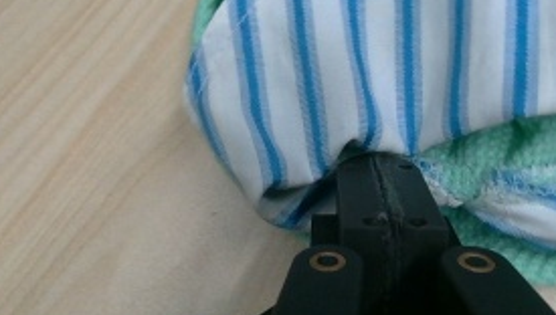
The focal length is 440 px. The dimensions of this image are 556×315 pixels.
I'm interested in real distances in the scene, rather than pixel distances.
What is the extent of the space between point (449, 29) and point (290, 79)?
34mm

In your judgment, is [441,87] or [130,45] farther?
[130,45]

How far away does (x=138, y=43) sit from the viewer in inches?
5.77

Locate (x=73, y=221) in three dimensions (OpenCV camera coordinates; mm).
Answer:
(-57, 18, 132)

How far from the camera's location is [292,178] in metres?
0.091

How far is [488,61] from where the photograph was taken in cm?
8.1

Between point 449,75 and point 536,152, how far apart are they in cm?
2.5

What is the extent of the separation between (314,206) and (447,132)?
0.033 metres

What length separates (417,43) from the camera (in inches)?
3.45

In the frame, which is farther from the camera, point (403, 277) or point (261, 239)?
point (261, 239)

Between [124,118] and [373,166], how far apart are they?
8.2 centimetres

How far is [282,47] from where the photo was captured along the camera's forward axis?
9.3cm

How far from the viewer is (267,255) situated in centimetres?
11.9

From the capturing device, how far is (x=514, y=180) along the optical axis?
87 millimetres

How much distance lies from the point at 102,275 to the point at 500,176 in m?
0.105

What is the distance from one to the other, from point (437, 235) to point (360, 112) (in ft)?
0.097

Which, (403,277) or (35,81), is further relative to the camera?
(35,81)

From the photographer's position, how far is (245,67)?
0.096 meters

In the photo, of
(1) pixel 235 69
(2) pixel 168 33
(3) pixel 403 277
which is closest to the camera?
(3) pixel 403 277

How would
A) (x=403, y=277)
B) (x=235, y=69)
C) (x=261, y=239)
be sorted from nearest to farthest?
(x=403, y=277), (x=235, y=69), (x=261, y=239)

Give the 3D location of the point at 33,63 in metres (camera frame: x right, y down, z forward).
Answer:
(-0.077, -0.030, 0.151)

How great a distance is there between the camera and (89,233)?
130 millimetres

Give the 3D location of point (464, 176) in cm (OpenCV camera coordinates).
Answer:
(4.0, 0.4, 9.1)
